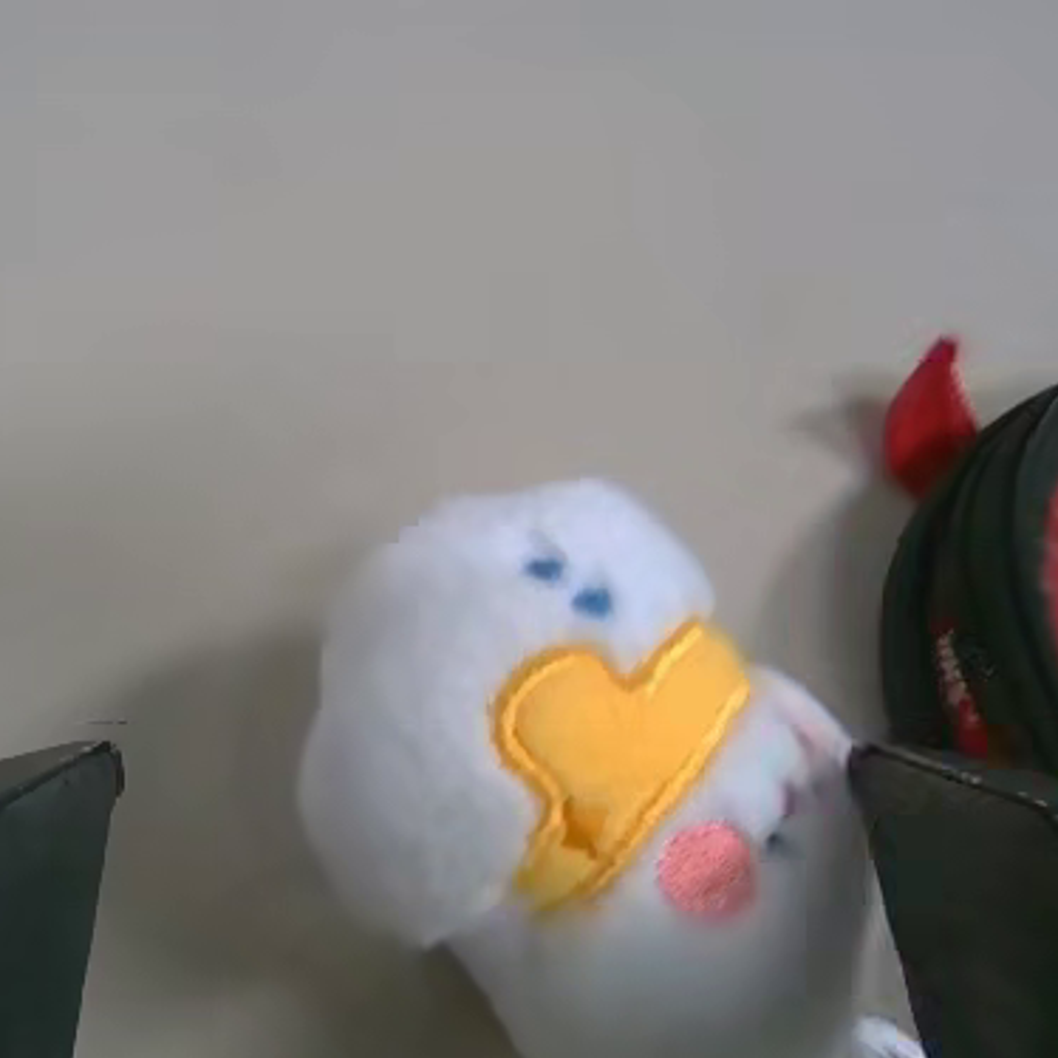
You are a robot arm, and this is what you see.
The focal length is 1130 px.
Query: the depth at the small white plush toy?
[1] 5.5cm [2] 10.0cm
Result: [2] 10.0cm
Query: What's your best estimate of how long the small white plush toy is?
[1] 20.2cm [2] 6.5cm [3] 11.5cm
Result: [2] 6.5cm
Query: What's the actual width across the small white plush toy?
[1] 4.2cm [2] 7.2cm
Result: [1] 4.2cm
